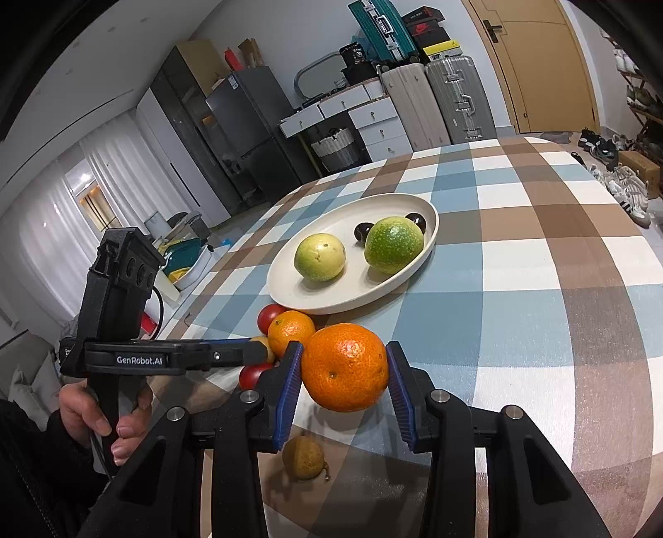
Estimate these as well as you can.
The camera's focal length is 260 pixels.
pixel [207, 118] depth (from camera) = 2276 mm.
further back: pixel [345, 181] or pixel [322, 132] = Pixel [322, 132].
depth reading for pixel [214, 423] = 64 mm.
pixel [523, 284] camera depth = 177 mm.
